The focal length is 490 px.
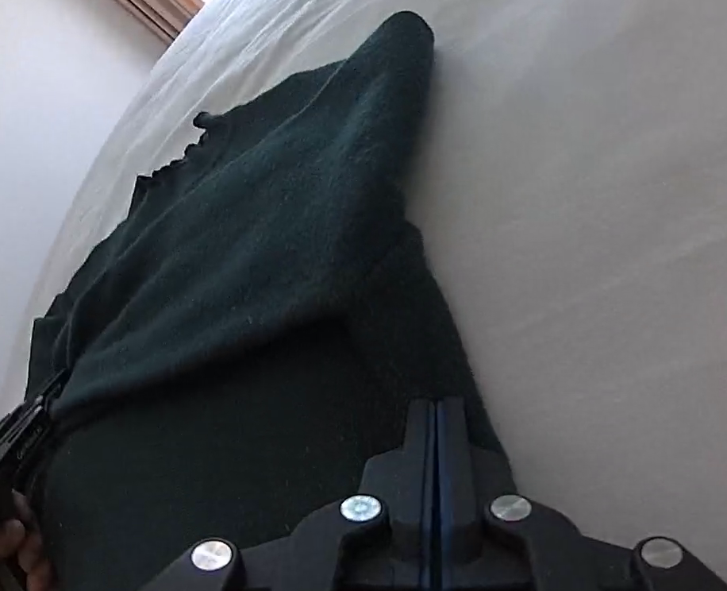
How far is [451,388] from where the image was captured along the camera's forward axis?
12.7cm

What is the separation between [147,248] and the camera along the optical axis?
289 millimetres

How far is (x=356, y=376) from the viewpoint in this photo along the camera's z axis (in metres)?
0.148

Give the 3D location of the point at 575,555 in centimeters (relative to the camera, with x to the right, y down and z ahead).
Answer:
(3.0, 3.9, 6.1)

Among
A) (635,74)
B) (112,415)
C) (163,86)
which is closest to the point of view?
(635,74)

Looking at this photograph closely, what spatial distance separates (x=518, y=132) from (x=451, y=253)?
0.179 ft

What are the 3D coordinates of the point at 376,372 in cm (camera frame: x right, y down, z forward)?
(0.4, 2.2, 14.1)

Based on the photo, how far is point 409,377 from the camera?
0.132 m

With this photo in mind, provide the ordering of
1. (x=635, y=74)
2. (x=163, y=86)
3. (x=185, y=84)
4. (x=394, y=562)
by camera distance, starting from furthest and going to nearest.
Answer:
1. (x=163, y=86)
2. (x=185, y=84)
3. (x=635, y=74)
4. (x=394, y=562)

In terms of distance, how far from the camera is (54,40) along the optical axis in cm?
158.7

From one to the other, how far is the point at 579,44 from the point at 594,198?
0.282 feet

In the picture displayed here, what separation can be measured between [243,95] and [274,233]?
0.260 meters

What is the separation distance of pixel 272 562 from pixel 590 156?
14.4cm

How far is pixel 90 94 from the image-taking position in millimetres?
1721

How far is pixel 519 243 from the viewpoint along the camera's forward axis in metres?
0.145

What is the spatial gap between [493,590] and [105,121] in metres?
2.177

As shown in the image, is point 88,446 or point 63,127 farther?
point 63,127

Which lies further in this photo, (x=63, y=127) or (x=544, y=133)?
(x=63, y=127)

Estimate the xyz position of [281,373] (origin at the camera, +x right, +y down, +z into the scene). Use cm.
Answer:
(-2.9, 2.7, 17.0)

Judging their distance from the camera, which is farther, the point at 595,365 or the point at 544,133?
the point at 544,133

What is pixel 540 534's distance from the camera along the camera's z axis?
0.067 meters

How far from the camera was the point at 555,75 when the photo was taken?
0.559ft

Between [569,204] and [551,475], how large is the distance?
0.266ft
